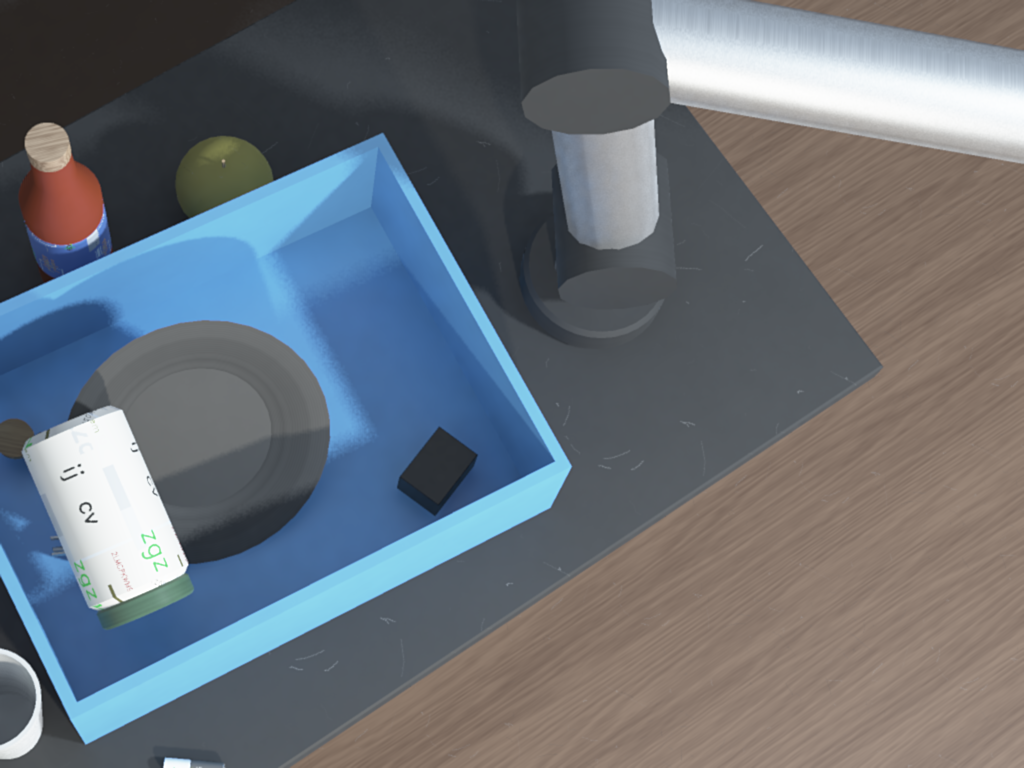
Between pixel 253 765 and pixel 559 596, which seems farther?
pixel 559 596

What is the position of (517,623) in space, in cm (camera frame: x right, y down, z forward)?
(0.7, 29.5, 246.1)

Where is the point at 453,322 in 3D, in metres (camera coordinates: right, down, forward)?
(-0.046, -0.048, 1.569)

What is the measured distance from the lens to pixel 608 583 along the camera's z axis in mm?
2490

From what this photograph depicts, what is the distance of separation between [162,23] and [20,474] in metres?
0.678

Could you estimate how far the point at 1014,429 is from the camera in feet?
8.590

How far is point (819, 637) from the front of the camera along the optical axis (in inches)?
98.42

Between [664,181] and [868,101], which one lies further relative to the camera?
[664,181]

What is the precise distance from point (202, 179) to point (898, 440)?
1.289 metres

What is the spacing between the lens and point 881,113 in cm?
124.3

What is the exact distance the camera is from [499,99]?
1697mm

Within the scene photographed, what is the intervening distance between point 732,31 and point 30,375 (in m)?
0.657

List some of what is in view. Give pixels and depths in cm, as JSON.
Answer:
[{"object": "block", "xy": [437, 471], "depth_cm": 154.9}, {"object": "cylinder", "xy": [14, 437], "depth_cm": 151.7}]

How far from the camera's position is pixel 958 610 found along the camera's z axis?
8.306 feet

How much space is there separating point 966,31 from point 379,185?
1.457 m

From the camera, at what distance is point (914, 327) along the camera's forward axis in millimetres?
2647

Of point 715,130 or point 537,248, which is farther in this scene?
point 715,130

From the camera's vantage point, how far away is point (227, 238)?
1551 millimetres
